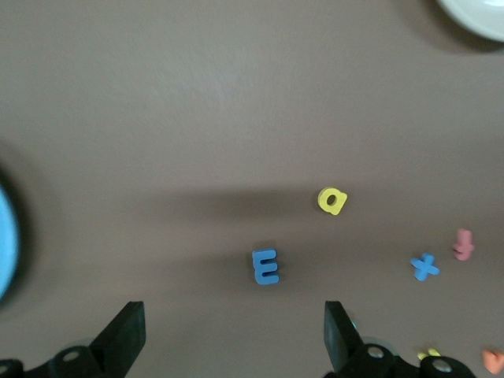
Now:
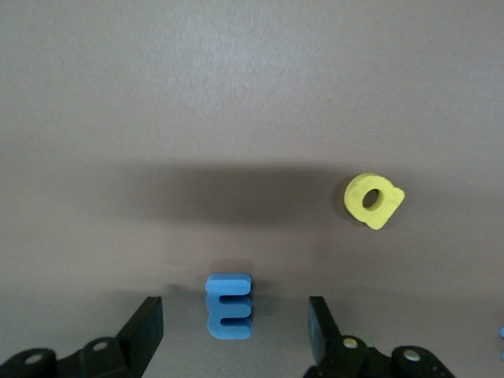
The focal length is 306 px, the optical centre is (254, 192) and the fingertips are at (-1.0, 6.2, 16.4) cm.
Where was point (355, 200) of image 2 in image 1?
[323, 201]
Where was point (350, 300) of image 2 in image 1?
[329, 253]
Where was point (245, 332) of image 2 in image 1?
[275, 279]
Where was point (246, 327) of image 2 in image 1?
[276, 276]
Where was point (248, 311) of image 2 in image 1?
[276, 267]
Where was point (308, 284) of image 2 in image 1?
[305, 248]
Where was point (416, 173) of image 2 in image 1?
[352, 184]
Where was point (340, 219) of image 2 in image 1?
[317, 212]
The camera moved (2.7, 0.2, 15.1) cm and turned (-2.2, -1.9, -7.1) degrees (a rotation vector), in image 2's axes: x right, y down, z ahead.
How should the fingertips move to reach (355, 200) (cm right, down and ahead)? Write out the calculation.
Same point in image 1: (323, 201)
Lens distortion: small, but the shift is too small to rely on once the turn is undone
Depth ≈ 15.2 cm
Right of the camera = (x - centre x) × depth / focal length = (355 - 254) × 15.2 / 306 = 5.0 cm
Down from the camera = (y - centre y) × depth / focal length = (200 - 192) × 15.2 / 306 = 0.4 cm
Offset = (right, down, depth) - fingertips = (5.0, 0.4, 15.2) - (-1.0, 6.2, 16.4) = (6.0, -5.8, -1.2) cm
Between the fingers? no
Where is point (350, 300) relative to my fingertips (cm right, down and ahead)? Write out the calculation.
Same point in image 1: (329, 253)
Lens distortion: small
Without the rotation = (329, 253) rotated by (2.2, 1.9, 7.1) degrees = (332, 251)
Disparity in y = 251 - 300 = -49 px
Pixels from centre = 251 - 192 = 59 px
Depth = (focal length × move down - pixels from centre × move ahead) / disparity = (306 × 0.2 - 59 × 15.1) / (-49) = (61.2 - 890.9) / (-49) = -829.7 / (-49) = 16.9 cm
Right of the camera = (x - centre x) × depth / focal length = (350 - 254) × 16.9 / 306 = 5.3 cm
Down from the camera = (y - centre y) × depth / focal length = (300 - 192) × 16.9 / 306 = 6.0 cm
Offset = (right, down, depth) - fingertips = (5.3, 6.0, 16.9) - (-1.0, 6.2, 16.4) = (6.3, -0.2, 0.5) cm
Between the fingers? no
